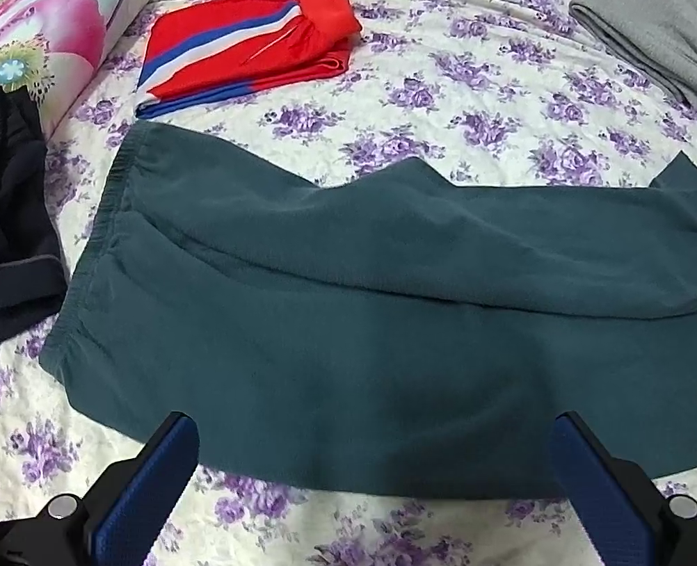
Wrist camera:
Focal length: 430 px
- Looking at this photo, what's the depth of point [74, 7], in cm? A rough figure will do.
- 33 cm
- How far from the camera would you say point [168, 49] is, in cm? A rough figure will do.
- 40 cm
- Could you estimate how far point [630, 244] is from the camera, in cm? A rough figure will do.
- 28 cm
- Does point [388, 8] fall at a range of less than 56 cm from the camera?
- yes
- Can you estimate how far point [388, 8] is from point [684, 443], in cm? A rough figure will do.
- 53 cm
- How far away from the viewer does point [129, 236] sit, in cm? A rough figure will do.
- 28 cm
